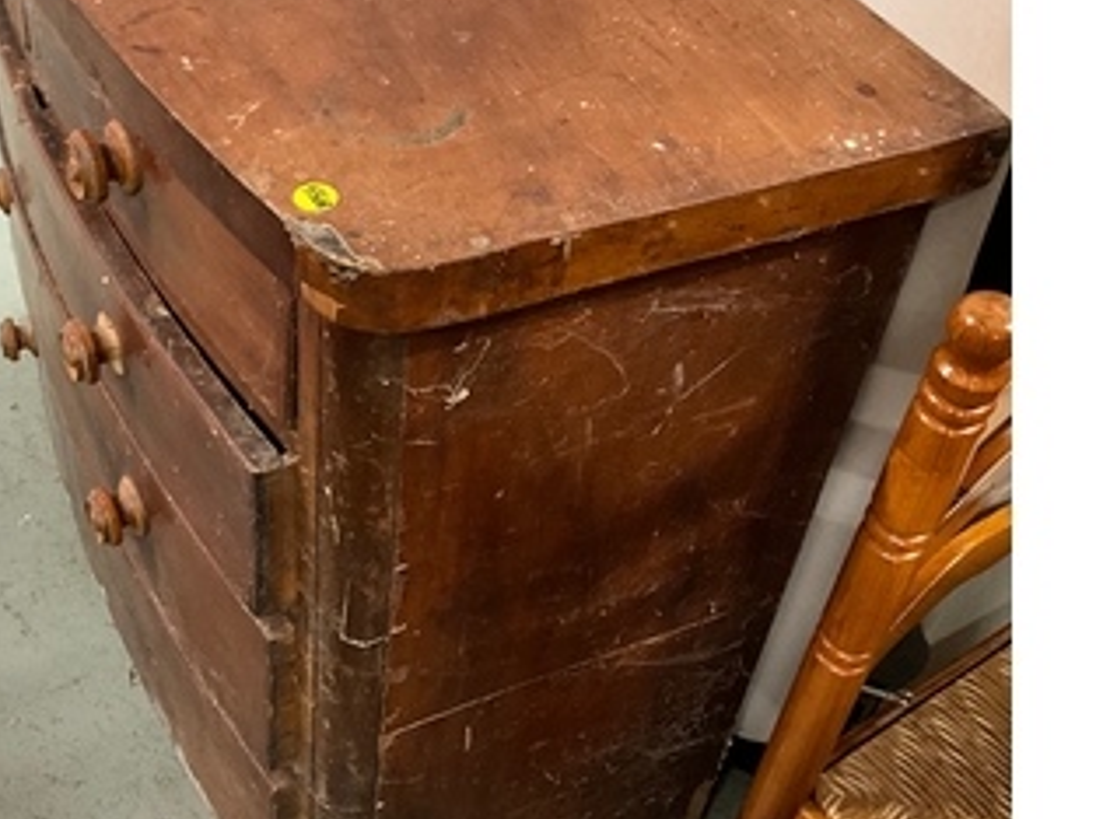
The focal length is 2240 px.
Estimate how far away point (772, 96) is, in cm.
167.6
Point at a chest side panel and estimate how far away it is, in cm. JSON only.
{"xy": [604, 558], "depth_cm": 186.3}
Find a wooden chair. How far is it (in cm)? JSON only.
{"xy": [894, 775], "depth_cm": 190.1}
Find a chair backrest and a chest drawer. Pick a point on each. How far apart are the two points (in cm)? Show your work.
Chair backrest: at (919, 519), depth ≈ 170.8 cm
Chest drawer: at (145, 369), depth ≈ 190.1 cm
Gap in the image plane ≈ 61.9 cm
Depth gap = 190.1 - 170.8 = 19.3 cm
Straight-line distance = √(gap in the image plane² + depth gap²) = √(61.9² + 19.3²) = 64.8 cm
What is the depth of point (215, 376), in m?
1.809
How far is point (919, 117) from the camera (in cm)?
167.1
